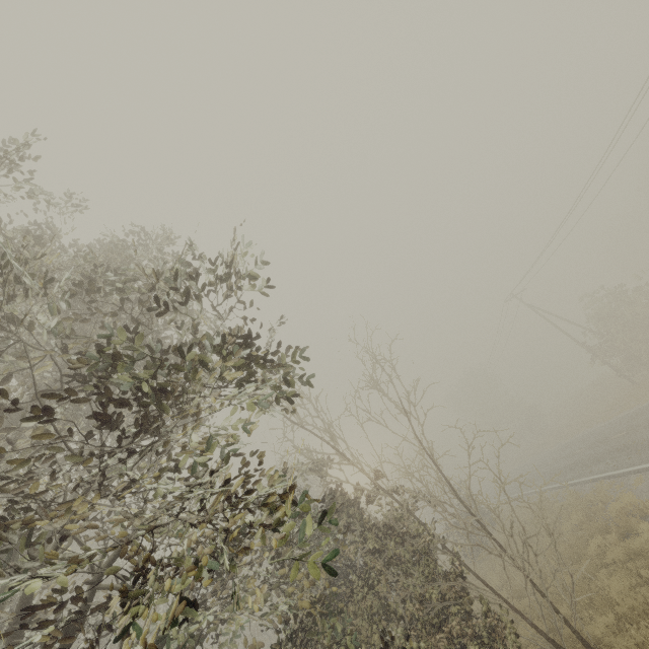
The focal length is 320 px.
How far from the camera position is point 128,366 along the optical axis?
3.05 metres

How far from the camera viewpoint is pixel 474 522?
69.0 ft

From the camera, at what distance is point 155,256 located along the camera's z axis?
7977mm

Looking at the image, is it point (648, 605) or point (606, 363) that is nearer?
point (648, 605)

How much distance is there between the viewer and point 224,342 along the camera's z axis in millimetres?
3699

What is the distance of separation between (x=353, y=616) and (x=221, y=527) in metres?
7.90

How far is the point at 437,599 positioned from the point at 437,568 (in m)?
0.74

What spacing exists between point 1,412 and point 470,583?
399 inches

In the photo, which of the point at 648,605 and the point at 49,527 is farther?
the point at 648,605

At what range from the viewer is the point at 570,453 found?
79.0ft

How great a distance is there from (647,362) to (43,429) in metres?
34.2

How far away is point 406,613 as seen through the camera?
7574 mm

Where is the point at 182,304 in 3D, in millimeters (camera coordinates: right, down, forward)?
(-1601, -222, 3646)

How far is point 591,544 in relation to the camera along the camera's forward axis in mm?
10242

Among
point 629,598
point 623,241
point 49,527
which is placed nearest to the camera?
point 49,527

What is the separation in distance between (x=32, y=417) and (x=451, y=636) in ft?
32.2

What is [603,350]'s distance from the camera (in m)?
27.3

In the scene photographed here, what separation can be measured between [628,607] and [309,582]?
23.3ft

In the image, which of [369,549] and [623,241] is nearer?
[369,549]

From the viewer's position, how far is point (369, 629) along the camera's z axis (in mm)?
7707

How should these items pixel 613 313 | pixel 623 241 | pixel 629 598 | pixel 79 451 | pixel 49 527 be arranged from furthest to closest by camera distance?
pixel 623 241 → pixel 613 313 → pixel 629 598 → pixel 79 451 → pixel 49 527

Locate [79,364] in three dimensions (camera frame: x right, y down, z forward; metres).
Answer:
(-2.24, 0.37, 2.97)
